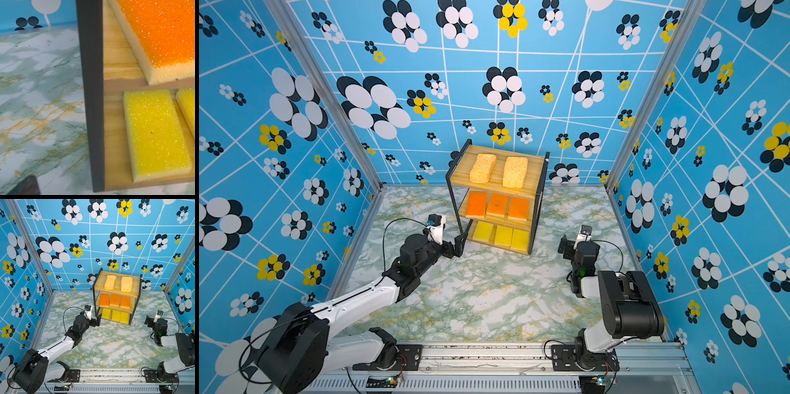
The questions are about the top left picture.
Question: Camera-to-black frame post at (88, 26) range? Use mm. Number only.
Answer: 118

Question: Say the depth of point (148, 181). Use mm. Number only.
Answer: 279

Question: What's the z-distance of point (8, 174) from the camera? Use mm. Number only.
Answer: 310

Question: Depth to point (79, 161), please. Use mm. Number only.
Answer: 313

